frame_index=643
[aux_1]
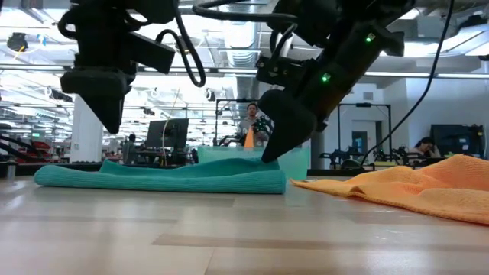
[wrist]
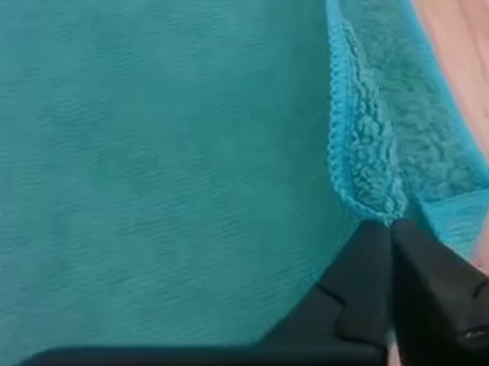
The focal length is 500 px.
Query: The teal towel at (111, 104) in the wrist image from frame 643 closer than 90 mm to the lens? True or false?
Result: False
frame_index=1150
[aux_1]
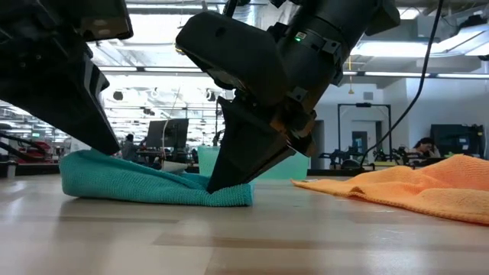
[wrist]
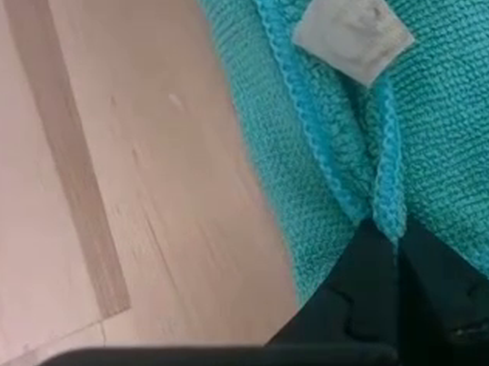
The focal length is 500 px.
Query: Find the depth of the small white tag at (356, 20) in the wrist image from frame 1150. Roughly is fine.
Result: Around 107 mm
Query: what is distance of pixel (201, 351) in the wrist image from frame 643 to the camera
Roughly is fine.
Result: Around 37 mm
